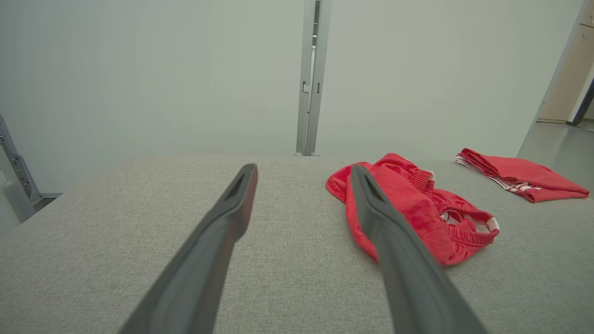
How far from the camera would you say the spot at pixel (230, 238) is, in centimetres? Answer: 7.5
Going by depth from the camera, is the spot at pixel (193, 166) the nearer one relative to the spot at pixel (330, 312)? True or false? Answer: False.
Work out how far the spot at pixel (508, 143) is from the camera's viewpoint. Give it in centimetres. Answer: 97.3
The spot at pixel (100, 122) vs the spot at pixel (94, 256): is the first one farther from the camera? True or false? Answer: True.
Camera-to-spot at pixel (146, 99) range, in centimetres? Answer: 74.7
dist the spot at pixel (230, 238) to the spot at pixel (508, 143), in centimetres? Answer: 132.1
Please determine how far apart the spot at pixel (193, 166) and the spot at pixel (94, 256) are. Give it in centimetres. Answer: 23.1
